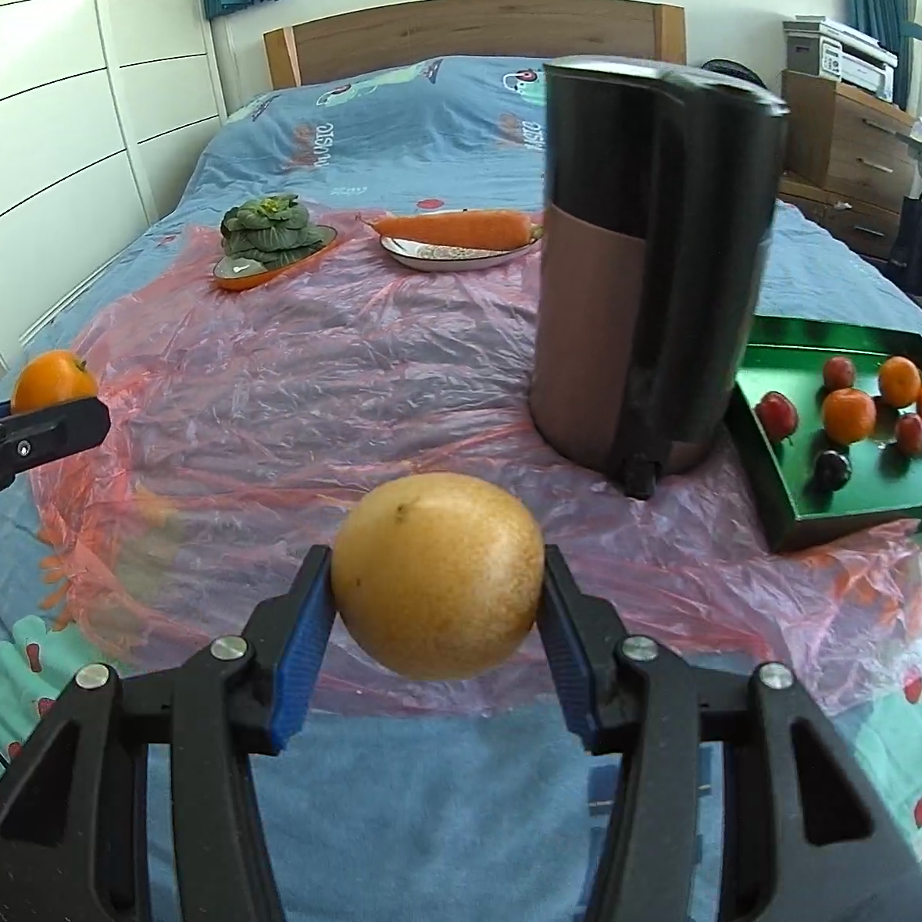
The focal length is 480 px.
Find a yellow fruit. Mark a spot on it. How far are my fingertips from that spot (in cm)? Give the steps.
Where the fingertips would meet: pixel (437, 563), depth ≈ 12.9 cm
Yellow fruit: pixel (436, 570), depth ≈ 9.2 cm
Ahead = object depth − fingertip depth = 9.2 − 12.9 = -3.7 cm
Right of the fingertips ≈ 0.0 cm
Down from the fingertips ≈ -0.9 cm
Distance = √(ahead² + right² + down²) = √((-3.7)² + 0.0² + (-0.9)²) = 3.8 cm
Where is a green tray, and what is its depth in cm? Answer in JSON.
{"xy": [783, 359], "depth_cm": 34.1}
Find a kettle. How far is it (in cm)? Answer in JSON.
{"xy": [662, 158], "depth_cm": 15.3}
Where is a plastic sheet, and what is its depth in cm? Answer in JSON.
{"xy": [262, 409], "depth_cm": 35.9}
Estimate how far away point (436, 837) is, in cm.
15.1
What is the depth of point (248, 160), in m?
1.074
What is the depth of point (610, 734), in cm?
6.3
